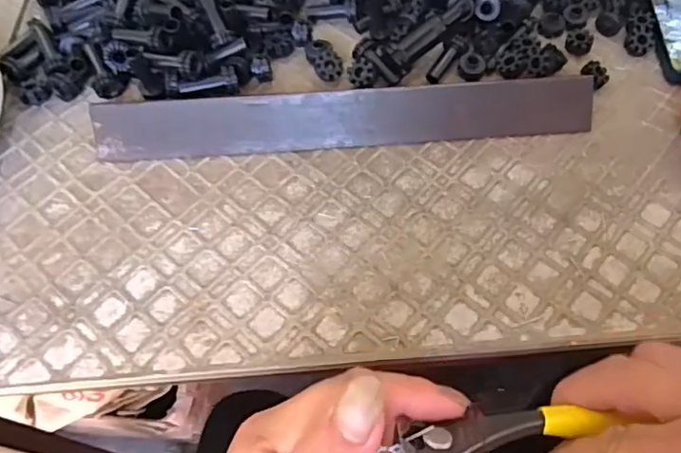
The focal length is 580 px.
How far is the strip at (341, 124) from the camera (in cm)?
37.3
